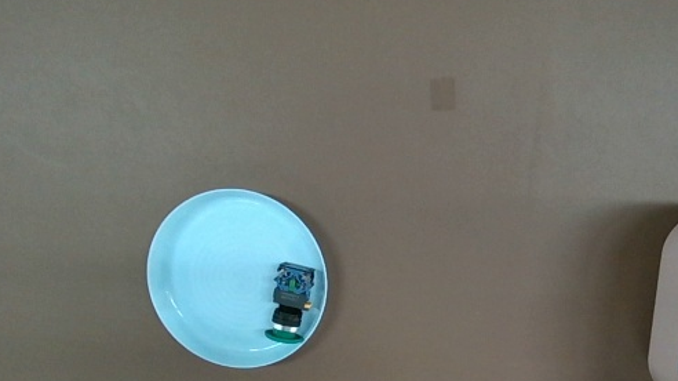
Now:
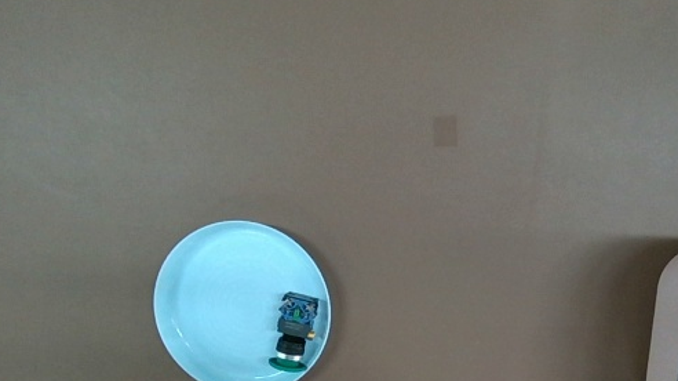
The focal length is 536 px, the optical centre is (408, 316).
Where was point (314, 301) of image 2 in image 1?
[310, 271]
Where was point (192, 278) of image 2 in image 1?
[185, 249]
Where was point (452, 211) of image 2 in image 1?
[451, 178]
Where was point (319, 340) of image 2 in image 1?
[315, 310]
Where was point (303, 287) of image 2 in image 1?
[299, 257]
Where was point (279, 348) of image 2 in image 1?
[275, 319]
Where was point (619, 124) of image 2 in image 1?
[623, 85]
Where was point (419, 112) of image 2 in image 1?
[416, 74]
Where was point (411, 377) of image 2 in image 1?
[410, 348]
